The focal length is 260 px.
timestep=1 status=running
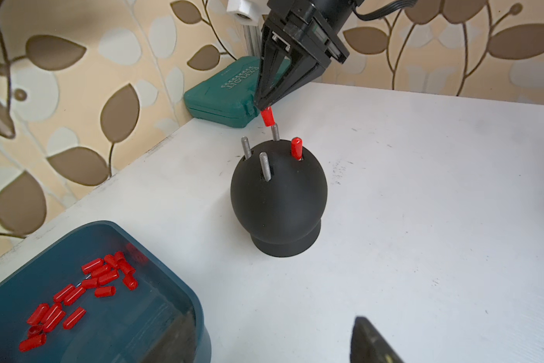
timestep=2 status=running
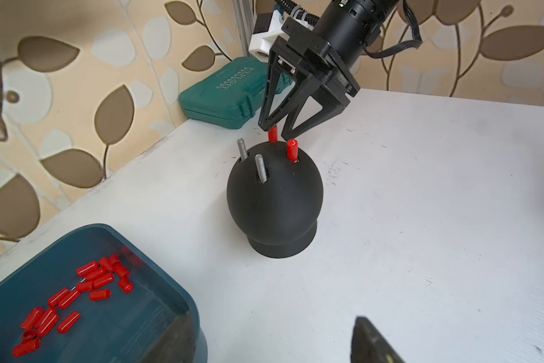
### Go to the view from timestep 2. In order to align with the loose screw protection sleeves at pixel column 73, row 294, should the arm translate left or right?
left

